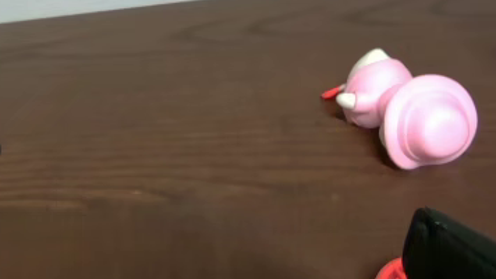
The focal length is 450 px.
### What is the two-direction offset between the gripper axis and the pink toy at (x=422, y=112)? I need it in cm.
Shift 15.7 centimeters to the right and 8.0 centimeters down.

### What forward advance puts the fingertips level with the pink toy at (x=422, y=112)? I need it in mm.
It's 182 millimeters.

